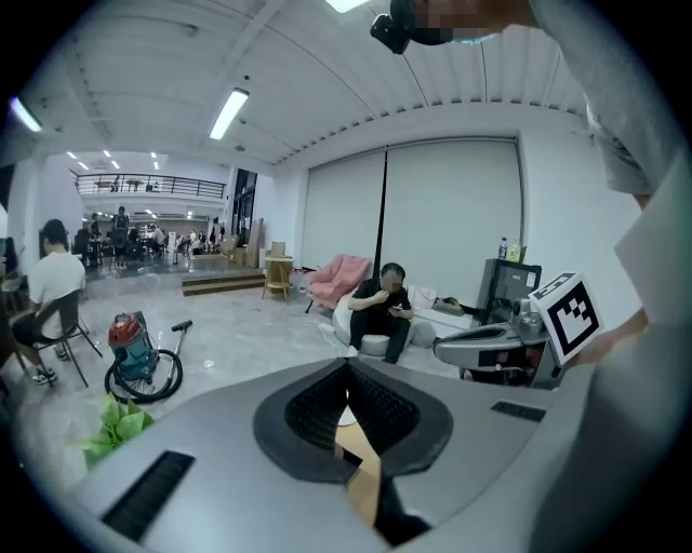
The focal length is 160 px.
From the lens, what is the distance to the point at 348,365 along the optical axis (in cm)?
10.1

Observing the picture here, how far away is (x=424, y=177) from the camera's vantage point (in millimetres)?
1788

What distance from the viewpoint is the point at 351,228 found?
2.54 metres

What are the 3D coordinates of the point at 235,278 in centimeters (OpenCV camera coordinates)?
(-227.8, -2.7, 305.9)

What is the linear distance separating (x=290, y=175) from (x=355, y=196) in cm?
175.7

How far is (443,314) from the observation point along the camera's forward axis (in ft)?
5.46

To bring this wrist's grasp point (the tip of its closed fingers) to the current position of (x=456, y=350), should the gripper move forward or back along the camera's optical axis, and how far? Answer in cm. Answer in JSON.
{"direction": "forward", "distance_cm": 5.2}

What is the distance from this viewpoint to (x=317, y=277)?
2.23 metres

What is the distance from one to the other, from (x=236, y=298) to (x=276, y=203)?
2.36 metres

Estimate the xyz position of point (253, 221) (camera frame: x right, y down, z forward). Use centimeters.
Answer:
(-235.2, -149.6, 381.0)

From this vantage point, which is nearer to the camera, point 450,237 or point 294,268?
point 450,237

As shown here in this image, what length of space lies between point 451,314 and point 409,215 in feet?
4.37

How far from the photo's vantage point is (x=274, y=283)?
2.63 metres

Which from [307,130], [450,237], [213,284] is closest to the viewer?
[450,237]

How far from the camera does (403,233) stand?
80.95 inches

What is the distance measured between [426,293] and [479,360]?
185.8 centimetres

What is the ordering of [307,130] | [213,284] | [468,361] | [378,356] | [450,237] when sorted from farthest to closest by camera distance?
[213,284], [307,130], [450,237], [378,356], [468,361]

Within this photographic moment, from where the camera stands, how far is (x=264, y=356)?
1.27 meters

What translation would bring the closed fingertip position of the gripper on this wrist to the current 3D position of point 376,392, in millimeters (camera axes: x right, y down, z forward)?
(10, 9, -31)

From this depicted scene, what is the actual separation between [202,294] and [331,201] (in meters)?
2.84

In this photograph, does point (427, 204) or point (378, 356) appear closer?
point (378, 356)

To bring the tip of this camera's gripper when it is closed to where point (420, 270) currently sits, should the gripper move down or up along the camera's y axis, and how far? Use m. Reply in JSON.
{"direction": "up", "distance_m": 0.165}

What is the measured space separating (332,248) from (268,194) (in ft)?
8.27

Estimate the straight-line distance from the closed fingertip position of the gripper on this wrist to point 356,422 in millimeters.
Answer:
514

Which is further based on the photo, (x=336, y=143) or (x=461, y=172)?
(x=336, y=143)

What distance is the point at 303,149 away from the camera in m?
2.68

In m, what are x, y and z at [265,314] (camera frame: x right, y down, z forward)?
(-1.067, 0.481, 2.070)
